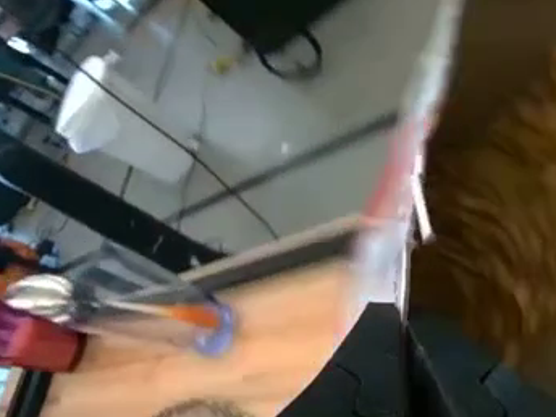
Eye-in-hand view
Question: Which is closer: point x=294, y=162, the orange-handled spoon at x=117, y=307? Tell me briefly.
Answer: Going with the orange-handled spoon at x=117, y=307.

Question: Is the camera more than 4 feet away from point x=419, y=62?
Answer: Yes.

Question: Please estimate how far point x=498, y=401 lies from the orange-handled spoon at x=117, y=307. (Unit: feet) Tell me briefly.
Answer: 1.7 feet or so.

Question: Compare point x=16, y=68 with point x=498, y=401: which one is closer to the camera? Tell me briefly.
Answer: Point x=498, y=401, by the look of it.

